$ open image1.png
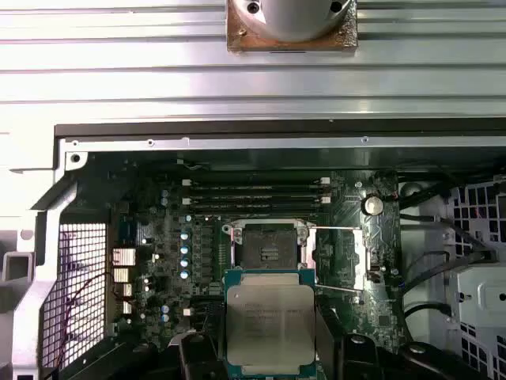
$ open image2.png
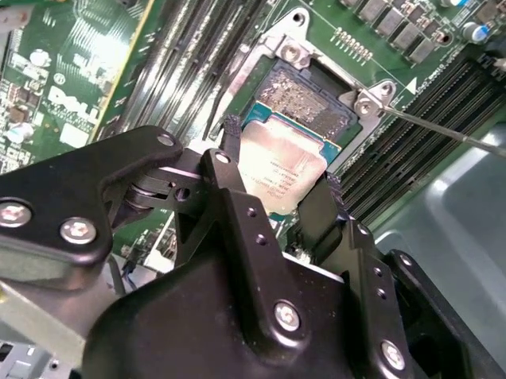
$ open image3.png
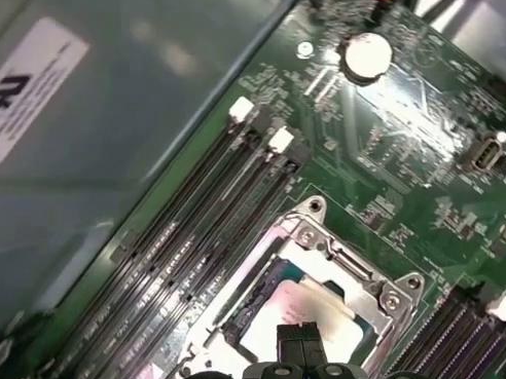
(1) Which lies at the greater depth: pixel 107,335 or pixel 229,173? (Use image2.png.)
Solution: pixel 229,173
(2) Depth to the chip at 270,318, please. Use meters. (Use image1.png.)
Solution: I'd say 0.152 metres.
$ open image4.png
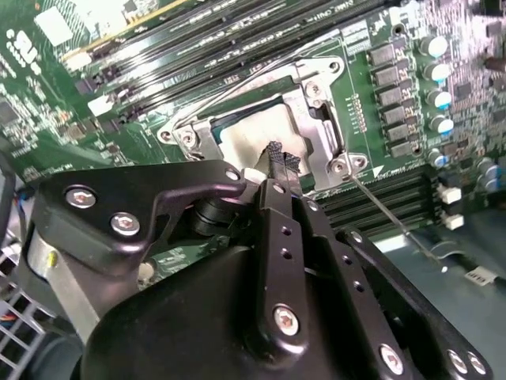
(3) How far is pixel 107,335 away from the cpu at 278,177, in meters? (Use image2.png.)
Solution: Straight line: 0.108 metres.
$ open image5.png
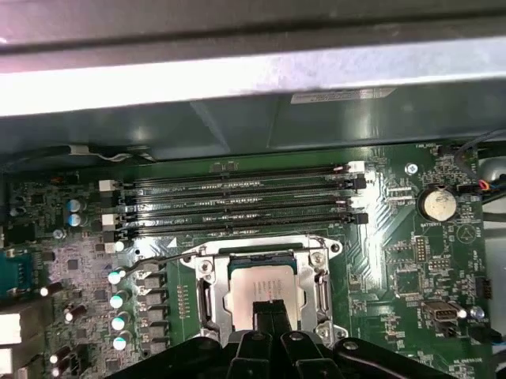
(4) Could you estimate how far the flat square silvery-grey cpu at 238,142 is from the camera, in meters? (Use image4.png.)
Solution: Somewhere near 0.165 metres.
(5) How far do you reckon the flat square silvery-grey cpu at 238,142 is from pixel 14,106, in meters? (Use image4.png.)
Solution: Approximately 0.120 metres.
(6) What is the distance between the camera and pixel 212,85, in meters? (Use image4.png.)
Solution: Its depth is about 0.155 metres.
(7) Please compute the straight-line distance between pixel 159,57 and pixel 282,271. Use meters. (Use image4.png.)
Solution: About 0.121 metres.
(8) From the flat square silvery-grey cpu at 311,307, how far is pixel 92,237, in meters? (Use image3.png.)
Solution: I get 0.096 metres.
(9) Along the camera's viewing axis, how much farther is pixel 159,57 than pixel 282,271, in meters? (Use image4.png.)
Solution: 0.073 metres farther.
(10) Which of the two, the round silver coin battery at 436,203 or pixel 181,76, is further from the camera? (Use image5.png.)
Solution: The round silver coin battery at 436,203, I'd say.
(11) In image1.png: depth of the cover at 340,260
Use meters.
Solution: That's 0.340 metres.
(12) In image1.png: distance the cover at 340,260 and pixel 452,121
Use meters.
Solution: roughly 0.188 metres
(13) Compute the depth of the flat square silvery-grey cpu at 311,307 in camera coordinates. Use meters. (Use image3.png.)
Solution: Approximately 0.174 metres.
